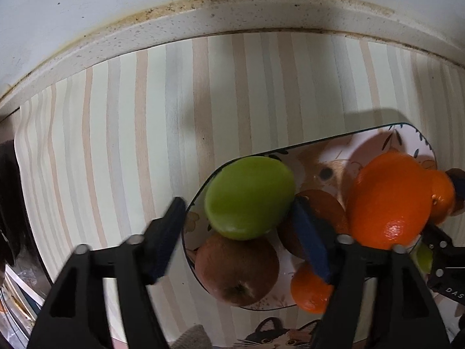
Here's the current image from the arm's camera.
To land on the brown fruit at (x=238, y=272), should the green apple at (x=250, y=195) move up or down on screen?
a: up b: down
b: down
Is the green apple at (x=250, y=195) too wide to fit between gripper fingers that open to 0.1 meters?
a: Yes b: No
b: No
